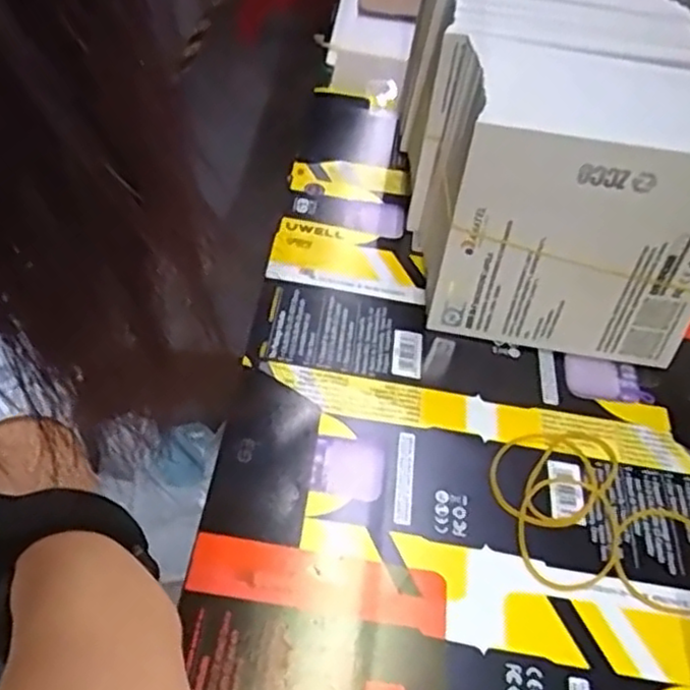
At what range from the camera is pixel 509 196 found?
1.066ft

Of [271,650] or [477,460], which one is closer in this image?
[271,650]

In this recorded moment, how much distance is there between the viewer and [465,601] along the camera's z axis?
0.277 m

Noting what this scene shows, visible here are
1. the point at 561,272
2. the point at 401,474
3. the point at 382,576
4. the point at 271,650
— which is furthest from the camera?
the point at 561,272

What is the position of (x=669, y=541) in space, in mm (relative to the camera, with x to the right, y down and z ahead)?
(137, 84, 310)

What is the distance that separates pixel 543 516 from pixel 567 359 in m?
0.100

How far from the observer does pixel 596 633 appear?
0.912 ft

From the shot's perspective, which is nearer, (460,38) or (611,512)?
(611,512)

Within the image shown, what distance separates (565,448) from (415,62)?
26.8 cm

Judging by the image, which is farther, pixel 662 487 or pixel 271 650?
pixel 662 487

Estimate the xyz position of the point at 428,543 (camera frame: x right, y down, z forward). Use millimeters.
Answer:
(34, 81, 292)

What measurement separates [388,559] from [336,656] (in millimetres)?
45

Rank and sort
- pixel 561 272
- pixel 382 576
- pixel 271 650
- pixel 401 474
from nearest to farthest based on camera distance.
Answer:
pixel 271 650 → pixel 382 576 → pixel 401 474 → pixel 561 272

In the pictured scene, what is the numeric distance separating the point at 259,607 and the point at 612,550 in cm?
14.8

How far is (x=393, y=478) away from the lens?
0.311 metres

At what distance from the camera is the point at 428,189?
0.404 m

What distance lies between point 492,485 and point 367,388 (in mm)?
73

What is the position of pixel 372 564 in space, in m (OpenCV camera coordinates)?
(0.011, 0.088, 0.284)

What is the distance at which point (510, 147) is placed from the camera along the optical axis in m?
0.311

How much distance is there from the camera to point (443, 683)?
0.258m

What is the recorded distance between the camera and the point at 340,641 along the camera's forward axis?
262mm

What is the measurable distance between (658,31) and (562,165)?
0.422 ft

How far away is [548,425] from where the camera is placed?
0.342m
